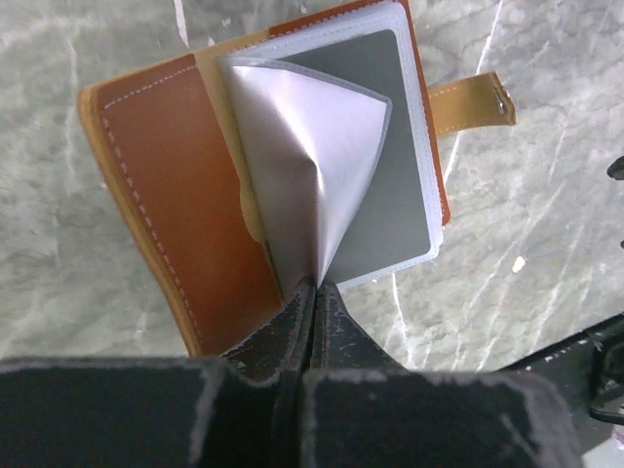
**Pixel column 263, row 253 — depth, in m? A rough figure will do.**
Approx. 0.15 m.

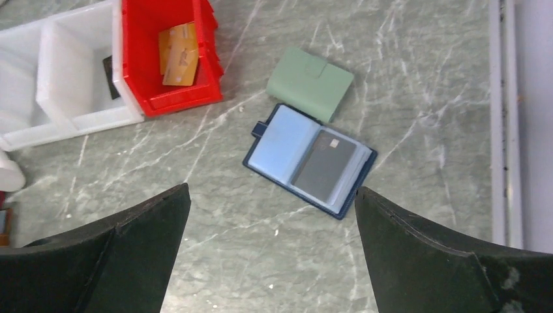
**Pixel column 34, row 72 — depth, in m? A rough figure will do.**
Approx. 0.50 m.

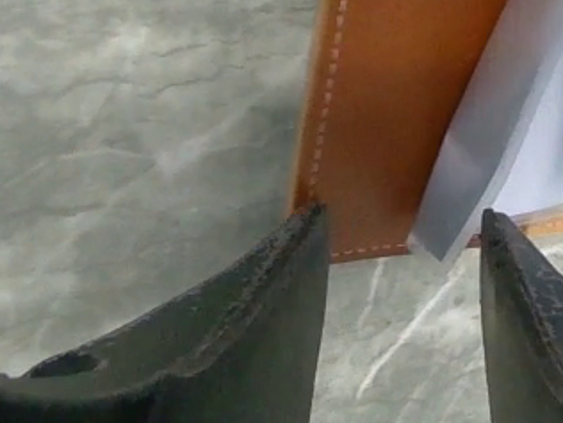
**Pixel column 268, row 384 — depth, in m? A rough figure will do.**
Approx. 0.10 m.

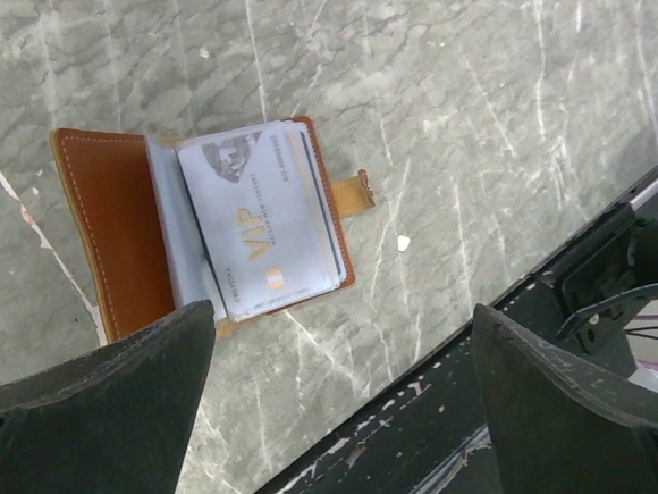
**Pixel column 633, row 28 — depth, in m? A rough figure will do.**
Approx. 0.42 m.

